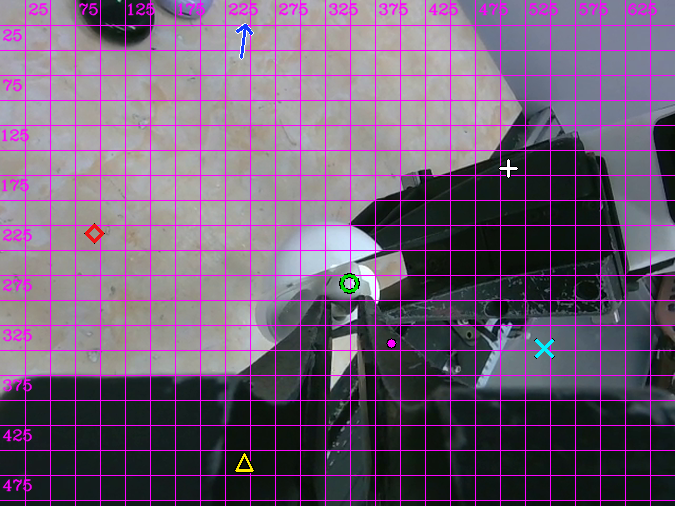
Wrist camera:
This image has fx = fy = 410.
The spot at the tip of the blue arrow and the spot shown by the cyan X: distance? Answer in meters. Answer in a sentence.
The straight-line distance between the spot at the tip of the blue arrow and the spot shown by the cyan X is 0.517 metres.
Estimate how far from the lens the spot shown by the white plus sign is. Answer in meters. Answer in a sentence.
The estimated depth of the spot shown by the white plus sign from the camera is 0.156 metres.
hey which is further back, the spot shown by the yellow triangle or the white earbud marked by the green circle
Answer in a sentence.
Depth comparison of the spot shown by the yellow triangle and the white earbud marked by the green circle: the farther is the white earbud marked by the green circle.
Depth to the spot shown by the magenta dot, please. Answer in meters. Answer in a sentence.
The range from the camera to the spot shown by the magenta dot is 0.099 metres.
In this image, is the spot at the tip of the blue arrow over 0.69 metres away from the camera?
no
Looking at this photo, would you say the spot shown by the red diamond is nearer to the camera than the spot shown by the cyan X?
yes
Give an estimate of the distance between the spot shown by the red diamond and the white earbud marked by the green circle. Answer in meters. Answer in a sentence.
Measured point to point, the spot shown by the red diamond and the white earbud marked by the green circle are 0.224 metres apart.
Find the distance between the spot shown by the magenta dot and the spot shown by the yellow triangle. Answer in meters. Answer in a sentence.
The real-world distance between the spot shown by the magenta dot and the spot shown by the yellow triangle is approximately 0.063 metres.
